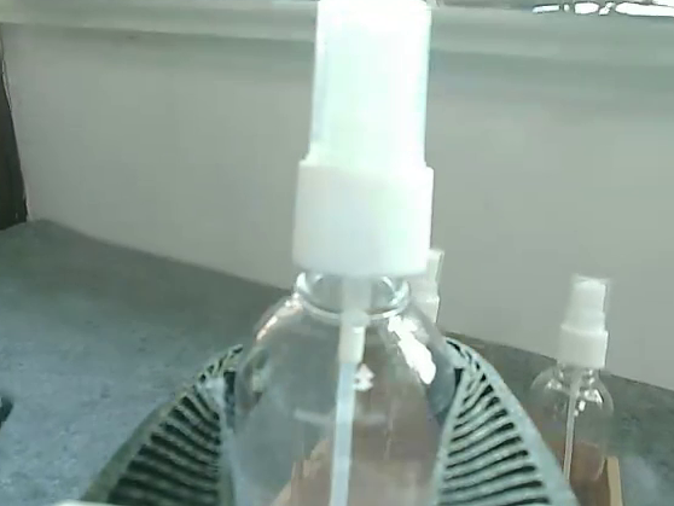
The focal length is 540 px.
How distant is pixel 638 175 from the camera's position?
1.280 ft

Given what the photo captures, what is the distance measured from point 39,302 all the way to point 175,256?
0.490 feet

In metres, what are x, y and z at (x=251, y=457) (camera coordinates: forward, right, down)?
(0.100, -0.015, 0.037)

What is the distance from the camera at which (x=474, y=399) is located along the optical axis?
0.098 meters

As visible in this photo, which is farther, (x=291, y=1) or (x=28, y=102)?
(x=28, y=102)

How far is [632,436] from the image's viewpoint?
1.216ft

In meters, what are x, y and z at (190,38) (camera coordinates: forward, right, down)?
(0.532, -0.141, -0.207)

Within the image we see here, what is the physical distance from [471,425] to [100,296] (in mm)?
516

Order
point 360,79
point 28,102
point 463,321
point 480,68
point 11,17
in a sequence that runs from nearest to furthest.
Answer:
point 360,79
point 480,68
point 463,321
point 11,17
point 28,102

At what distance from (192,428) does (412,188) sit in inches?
2.13

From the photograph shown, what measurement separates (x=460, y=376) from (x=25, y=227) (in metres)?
0.729

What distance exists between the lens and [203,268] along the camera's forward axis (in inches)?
23.88

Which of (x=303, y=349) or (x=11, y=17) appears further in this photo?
(x=11, y=17)

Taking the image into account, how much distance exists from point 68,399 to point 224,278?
0.217 meters

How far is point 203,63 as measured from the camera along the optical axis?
535 mm

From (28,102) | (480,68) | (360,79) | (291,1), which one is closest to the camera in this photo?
(360,79)

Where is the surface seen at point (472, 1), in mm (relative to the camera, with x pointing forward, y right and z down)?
(382, 96, -178)

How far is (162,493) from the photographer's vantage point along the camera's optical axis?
8.2 cm

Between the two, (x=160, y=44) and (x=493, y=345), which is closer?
(x=493, y=345)

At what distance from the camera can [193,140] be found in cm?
57.1

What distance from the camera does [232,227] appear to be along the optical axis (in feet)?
1.916

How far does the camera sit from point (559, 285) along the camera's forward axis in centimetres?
44.1

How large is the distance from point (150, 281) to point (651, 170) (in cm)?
46.9
